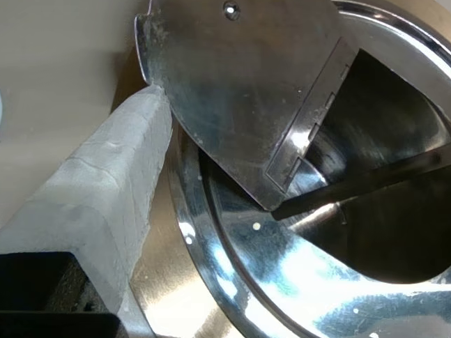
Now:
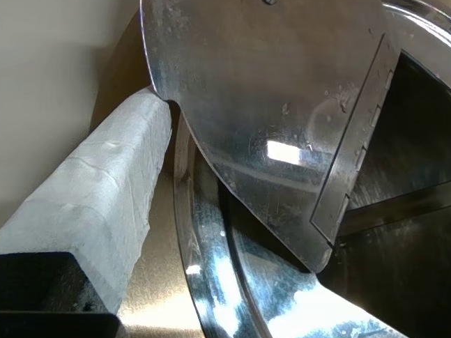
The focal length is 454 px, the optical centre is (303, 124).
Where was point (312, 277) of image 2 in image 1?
[269, 215]
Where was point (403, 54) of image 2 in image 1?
[361, 52]
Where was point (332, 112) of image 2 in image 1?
[287, 97]
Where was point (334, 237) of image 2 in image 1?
[284, 186]
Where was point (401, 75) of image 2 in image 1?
[357, 69]
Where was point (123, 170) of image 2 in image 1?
on the gripper
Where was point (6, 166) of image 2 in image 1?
[53, 130]
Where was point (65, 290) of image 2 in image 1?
on the gripper
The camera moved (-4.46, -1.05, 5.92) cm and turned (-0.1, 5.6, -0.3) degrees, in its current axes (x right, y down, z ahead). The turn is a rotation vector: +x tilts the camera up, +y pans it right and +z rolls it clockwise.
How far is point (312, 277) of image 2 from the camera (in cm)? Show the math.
Match in image 1: (269, 215)
Lens distortion: small
Without the rotation = (269, 215) rotated by (0.1, -5.6, 0.3) degrees = (223, 215)
Disparity in x = 223 - 312 = -89 px
Pixels from centre = 223 - 303 = -80 px
Depth = (focal length × move right - pixels from centre × move ahead) / disparity = (454 × (-4.46) - (-80) × 5.92) / (-89) = (-2024.84 - (-473.6)) / (-89) = -1551.24 / (-89) = 17.4 cm
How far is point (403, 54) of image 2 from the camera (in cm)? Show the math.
Match in image 1: (361, 52)
Lens distortion: small
Without the rotation = (361, 52) rotated by (0.1, -5.6, 0.3) degrees = (317, 52)
Disparity in x = 317 - 403 = -86 px
Pixels from centre = 317 - 303 = 14 px
Depth = (focal length × move right - pixels from centre × move ahead) / disparity = (454 × (-4.46) - 14 × 5.92) / (-86) = (-2024.84 - 82.88) / (-86) = -2107.72 / (-86) = 24.5 cm
